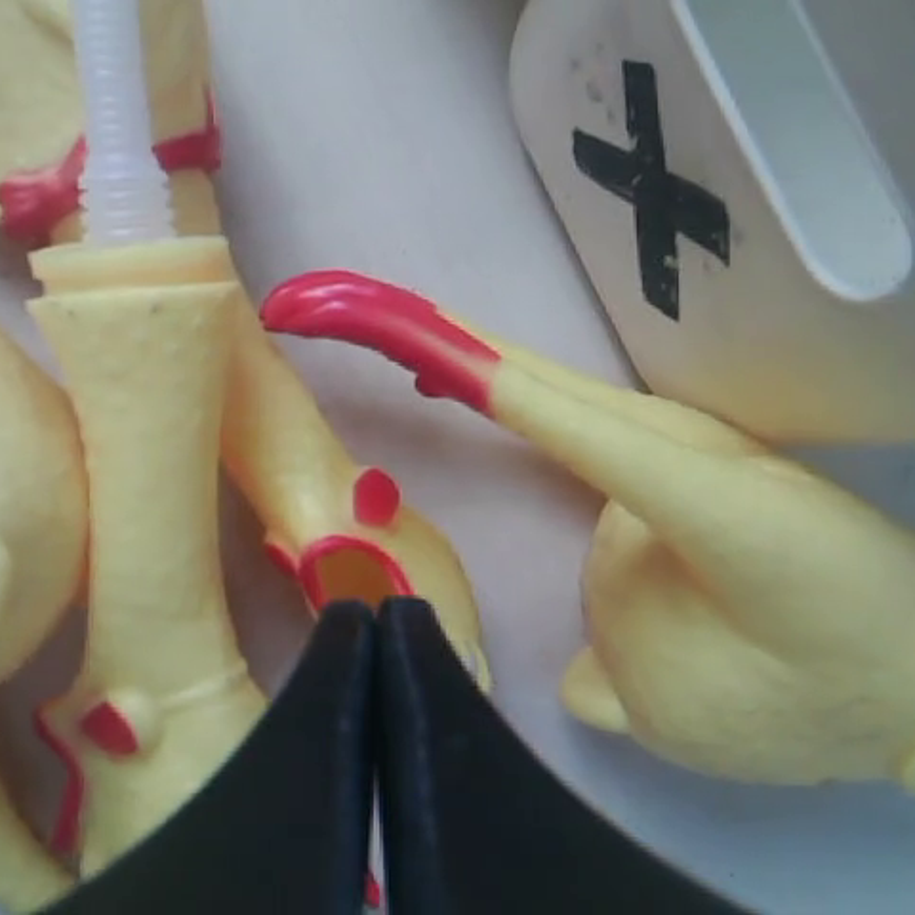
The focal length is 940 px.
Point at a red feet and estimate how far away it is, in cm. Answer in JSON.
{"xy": [347, 305], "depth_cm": 17.3}
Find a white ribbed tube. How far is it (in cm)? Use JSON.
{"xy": [126, 201], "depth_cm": 18.0}
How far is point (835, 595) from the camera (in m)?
0.18
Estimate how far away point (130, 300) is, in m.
0.17
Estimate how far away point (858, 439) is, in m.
0.22
